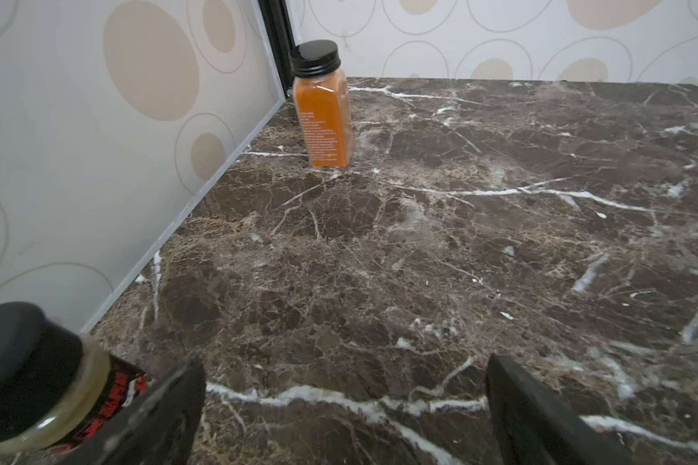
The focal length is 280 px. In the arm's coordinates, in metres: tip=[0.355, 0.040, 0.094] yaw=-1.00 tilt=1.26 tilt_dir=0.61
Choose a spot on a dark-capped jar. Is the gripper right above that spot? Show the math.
Dark-capped jar: at (11, 375)
Spot straight below the gripper: (363, 431)
Error right in the picture ≈ -0.109 m
Error up in the picture ≈ 0.001 m
Picture right, in the arm's axes = (cos(yaw), sin(yaw)) = (cos(-1.00), sin(-1.00)) = (0.540, -0.841)
Picture up, in the arm's axes = (-sin(yaw), cos(yaw)) = (0.841, 0.540)
Move = error right · picture right + error up · picture up = -0.109 · (0.540, -0.841) + 0.001 · (0.841, 0.540) = (-0.058, 0.092) m
Target = tip + move = (0.355, 0.040) + (-0.058, 0.092) = (0.297, 0.132) m
Length of the move = √((-0.058)² + 0.092²) = 0.109 m
Lined up (within 0.02 m)? 0.109 ≥ 0.02, so no
